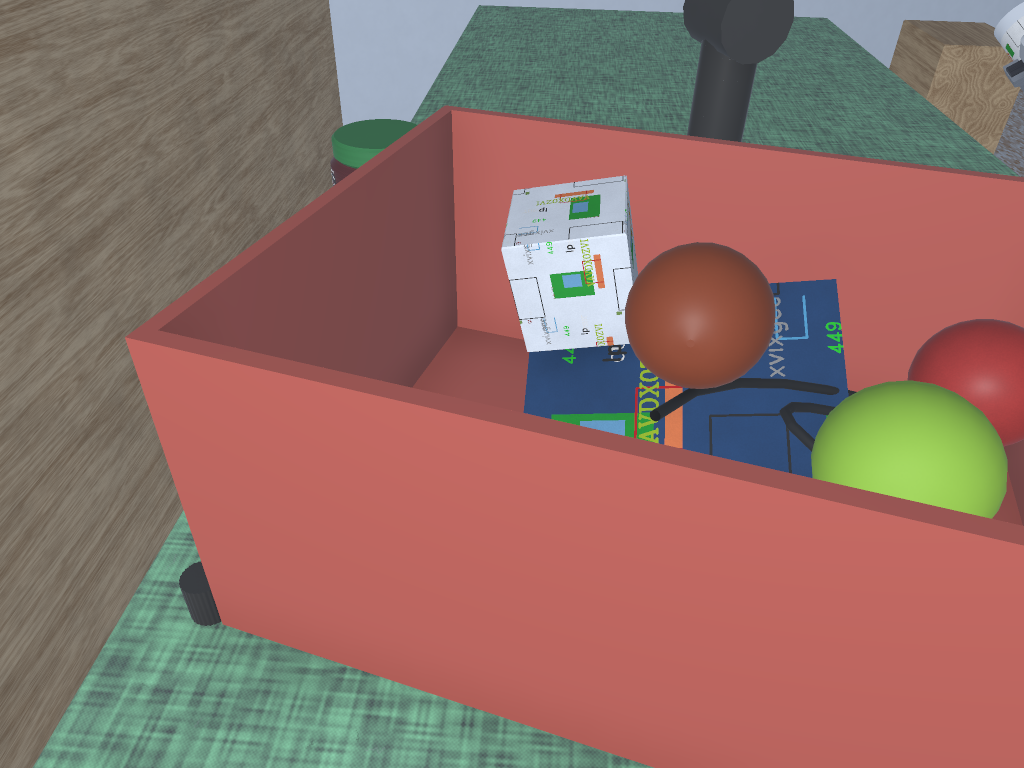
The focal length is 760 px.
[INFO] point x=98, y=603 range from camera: 94cm.
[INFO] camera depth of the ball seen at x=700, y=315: 31cm.
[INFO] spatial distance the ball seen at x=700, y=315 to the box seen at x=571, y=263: 11cm.
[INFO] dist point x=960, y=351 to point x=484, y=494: 26cm.
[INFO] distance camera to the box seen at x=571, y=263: 41cm.
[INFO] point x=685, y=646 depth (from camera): 27cm.
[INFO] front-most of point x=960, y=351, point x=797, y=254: Point x=960, y=351.
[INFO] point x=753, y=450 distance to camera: 41cm.
